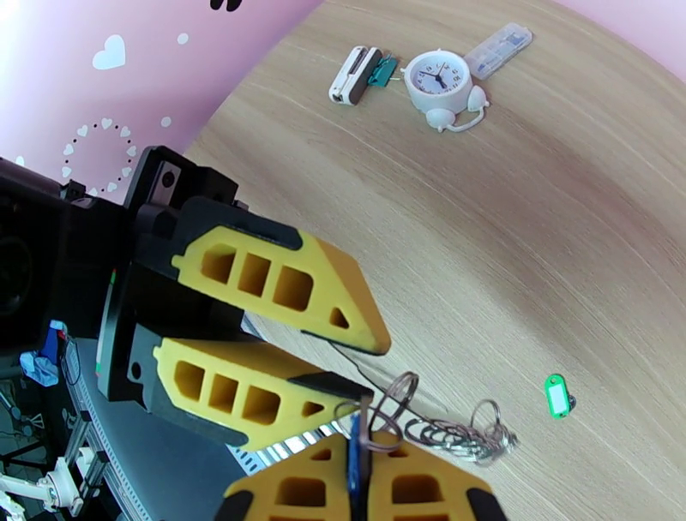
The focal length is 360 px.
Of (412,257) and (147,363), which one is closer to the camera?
(147,363)

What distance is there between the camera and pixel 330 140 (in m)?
0.476

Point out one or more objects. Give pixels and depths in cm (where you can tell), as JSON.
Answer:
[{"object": "small white clock", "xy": [440, 79], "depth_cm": 40.1}, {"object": "clear case", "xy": [502, 47]}, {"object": "white-and-green block", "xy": [364, 73], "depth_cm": 45.6}]

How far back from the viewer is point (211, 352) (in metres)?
0.098

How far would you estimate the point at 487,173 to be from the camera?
38.8 cm

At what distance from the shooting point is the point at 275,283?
0.097 m

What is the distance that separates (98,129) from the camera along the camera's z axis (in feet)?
1.605

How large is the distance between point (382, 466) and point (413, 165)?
39.5cm

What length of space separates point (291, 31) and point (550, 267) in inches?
24.19

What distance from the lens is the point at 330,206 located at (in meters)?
0.453

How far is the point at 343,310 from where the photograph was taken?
9.6cm

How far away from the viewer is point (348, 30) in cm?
51.8

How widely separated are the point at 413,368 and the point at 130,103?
2.137 feet

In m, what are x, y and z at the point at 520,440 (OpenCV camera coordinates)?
(0.173, 0.180, 0.318)

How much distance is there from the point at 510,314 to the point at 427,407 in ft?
0.435

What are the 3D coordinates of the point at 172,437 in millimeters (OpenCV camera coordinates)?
(-299, 273, 479)

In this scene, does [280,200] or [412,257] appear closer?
[412,257]
